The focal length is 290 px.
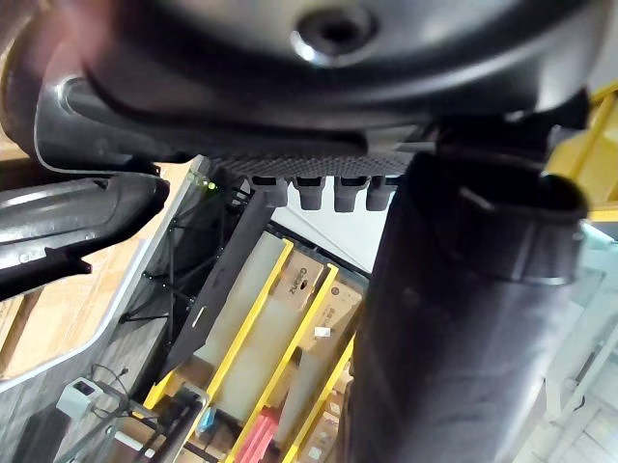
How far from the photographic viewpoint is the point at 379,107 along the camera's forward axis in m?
0.046

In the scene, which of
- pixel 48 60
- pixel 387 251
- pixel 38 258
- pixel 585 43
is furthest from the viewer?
pixel 38 258

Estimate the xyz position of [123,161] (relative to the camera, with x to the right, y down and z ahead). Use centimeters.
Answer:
(-25.7, -11.2, 37.2)

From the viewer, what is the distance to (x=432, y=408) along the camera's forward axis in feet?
0.171

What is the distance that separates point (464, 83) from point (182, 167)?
590 mm

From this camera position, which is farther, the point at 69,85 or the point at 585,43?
the point at 69,85

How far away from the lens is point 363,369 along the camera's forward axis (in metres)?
0.064

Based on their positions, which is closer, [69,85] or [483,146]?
[483,146]

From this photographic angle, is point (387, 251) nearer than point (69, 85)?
Yes

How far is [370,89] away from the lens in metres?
0.044

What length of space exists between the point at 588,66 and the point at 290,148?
47 millimetres

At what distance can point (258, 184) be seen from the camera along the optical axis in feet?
0.368

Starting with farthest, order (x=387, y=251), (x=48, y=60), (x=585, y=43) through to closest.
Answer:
(x=48, y=60) > (x=387, y=251) > (x=585, y=43)

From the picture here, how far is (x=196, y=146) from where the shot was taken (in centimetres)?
5.8

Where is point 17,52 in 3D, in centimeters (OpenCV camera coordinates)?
(-23.6, -15.2, 21.3)

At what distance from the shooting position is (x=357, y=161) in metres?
0.073

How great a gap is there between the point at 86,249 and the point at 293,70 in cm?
46.9

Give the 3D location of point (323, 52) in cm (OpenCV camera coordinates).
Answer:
(0.0, -2.8, 4.2)

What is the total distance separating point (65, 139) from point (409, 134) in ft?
1.216

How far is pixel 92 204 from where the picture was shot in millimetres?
363

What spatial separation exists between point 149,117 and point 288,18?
0.030 m

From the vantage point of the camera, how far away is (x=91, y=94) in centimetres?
27.8
